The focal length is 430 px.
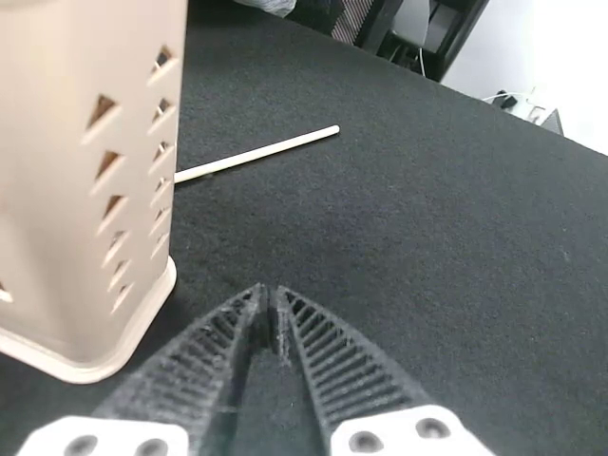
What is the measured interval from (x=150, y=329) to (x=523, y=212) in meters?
0.267

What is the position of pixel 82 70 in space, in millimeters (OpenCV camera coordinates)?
(-42, -29, 83)

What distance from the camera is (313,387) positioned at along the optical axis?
93mm

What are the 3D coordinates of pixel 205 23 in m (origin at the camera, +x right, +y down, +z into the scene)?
(-0.079, -0.169, 0.368)

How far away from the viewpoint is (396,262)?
10.00 inches

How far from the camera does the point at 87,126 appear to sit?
0.094 meters

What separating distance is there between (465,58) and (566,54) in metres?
0.293

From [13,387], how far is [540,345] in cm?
25.7

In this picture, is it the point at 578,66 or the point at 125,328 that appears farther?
the point at 578,66

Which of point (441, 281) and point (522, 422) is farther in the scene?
point (441, 281)

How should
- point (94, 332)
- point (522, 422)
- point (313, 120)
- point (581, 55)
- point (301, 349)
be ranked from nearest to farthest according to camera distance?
1. point (301, 349)
2. point (94, 332)
3. point (522, 422)
4. point (313, 120)
5. point (581, 55)

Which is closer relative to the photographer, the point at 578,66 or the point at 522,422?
the point at 522,422

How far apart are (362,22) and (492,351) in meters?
0.482

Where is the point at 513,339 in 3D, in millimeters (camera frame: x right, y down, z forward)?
(119, 65, 241)

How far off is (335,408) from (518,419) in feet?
0.553

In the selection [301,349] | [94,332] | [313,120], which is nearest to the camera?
[301,349]

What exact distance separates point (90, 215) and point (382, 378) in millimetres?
80

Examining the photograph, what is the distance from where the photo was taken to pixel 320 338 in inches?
4.21

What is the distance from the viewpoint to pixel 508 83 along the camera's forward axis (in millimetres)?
1444

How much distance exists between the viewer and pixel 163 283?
0.199 metres

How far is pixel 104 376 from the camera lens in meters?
0.174

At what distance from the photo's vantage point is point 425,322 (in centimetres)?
23.3

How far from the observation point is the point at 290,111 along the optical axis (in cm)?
32.0
